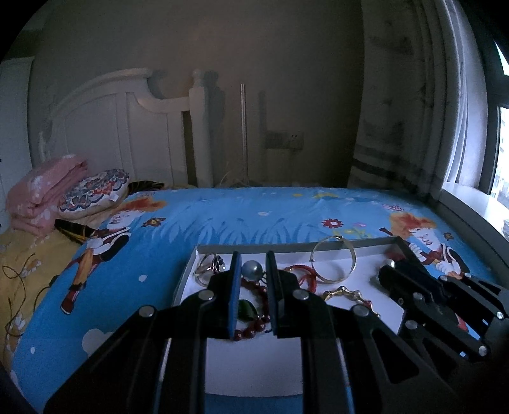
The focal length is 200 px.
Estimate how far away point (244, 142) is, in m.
0.814
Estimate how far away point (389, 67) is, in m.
0.431
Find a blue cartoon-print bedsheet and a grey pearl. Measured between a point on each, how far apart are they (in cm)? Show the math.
Blue cartoon-print bedsheet: at (133, 263), depth ≈ 24.4 cm
Grey pearl: at (251, 270), depth ≈ 12.3 cm
Gap across the image ≈ 18.2 cm
Depth gap = 24.4 − 12.3 = 12.1 cm
Total distance = √(gap across the image² + depth gap²) = √(18.2² + 12.1²) = 21.9 cm
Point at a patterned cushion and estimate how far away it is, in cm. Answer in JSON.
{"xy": [96, 193], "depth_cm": 55.1}
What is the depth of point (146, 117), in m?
0.784
